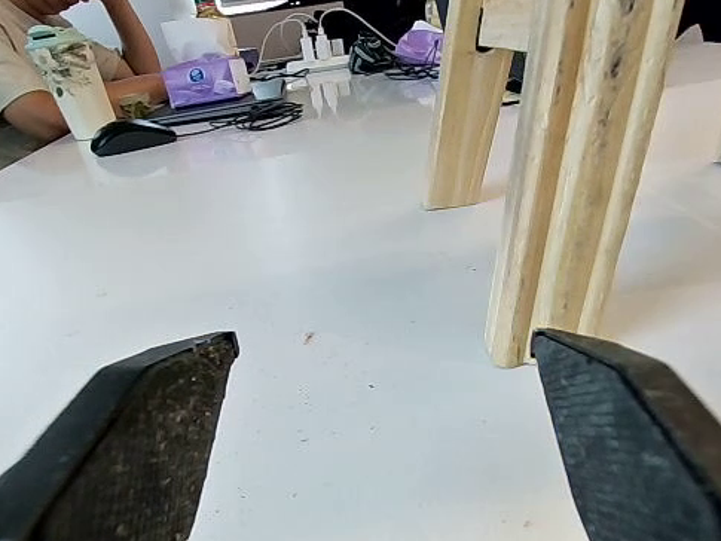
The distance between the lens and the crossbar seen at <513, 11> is 216 millimeters.
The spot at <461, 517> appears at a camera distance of 123 millimeters.
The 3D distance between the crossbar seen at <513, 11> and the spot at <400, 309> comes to 146 millimeters.
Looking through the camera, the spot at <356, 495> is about 133 millimeters away.
